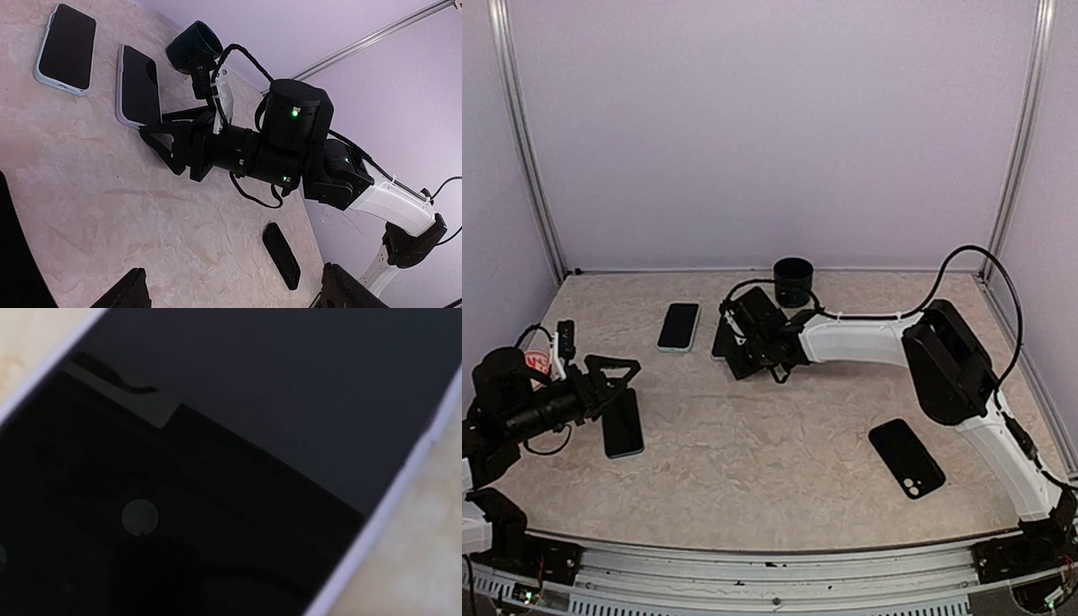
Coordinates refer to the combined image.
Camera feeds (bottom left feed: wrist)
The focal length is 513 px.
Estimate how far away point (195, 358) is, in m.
0.11
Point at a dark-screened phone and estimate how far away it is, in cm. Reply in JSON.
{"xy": [249, 375], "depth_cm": 10.9}
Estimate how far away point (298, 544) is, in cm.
9.7
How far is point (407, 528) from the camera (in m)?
0.11
